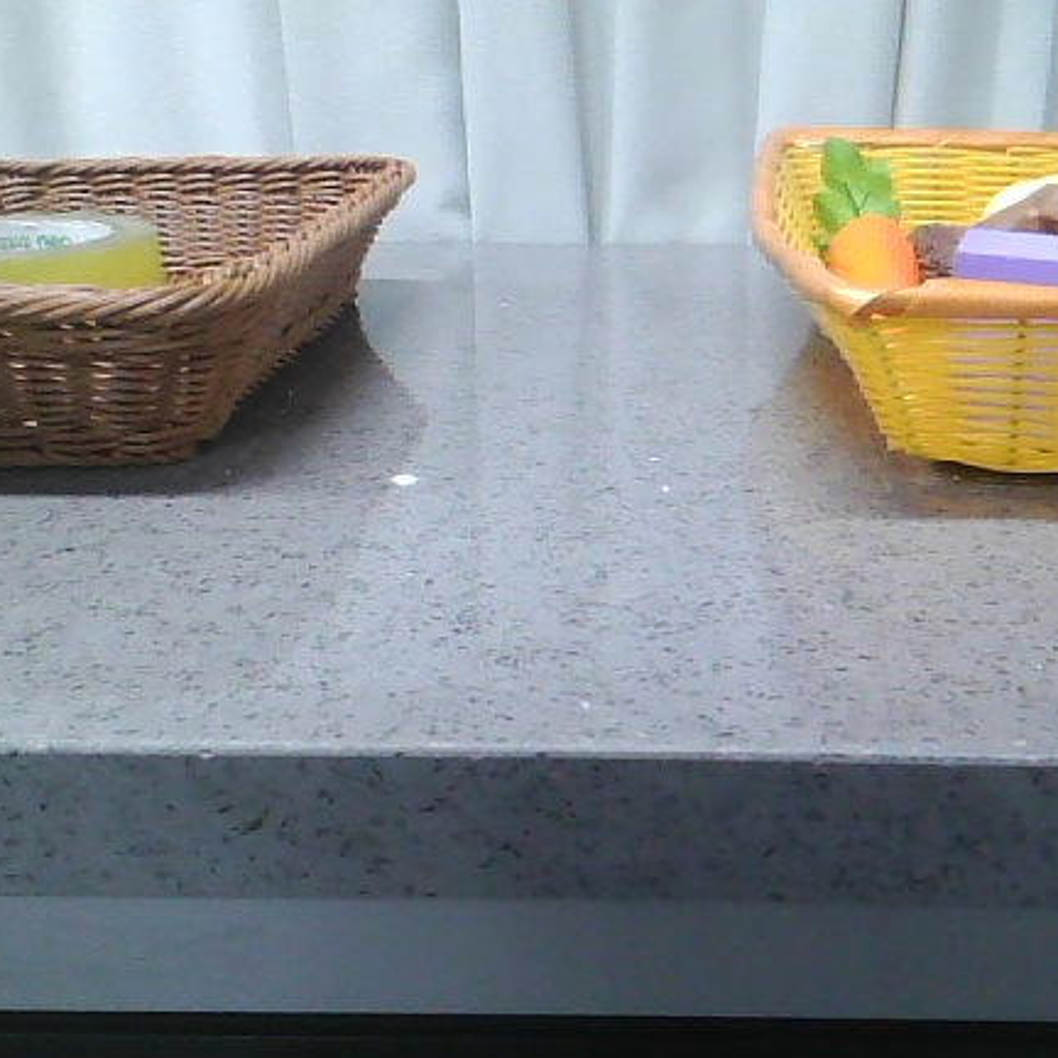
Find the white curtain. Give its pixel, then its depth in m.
(517, 118), 0.799 m
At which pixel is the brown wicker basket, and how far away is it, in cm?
(255, 248), 65.7 cm
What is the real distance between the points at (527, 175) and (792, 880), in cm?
65.7
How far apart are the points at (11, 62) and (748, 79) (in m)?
0.495
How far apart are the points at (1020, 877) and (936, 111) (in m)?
0.672
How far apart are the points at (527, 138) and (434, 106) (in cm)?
6.7
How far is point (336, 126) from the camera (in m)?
0.808
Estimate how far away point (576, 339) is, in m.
0.881
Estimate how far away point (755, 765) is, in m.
0.251
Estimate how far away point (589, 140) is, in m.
0.840
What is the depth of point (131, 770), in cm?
25.5
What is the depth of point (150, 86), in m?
0.818
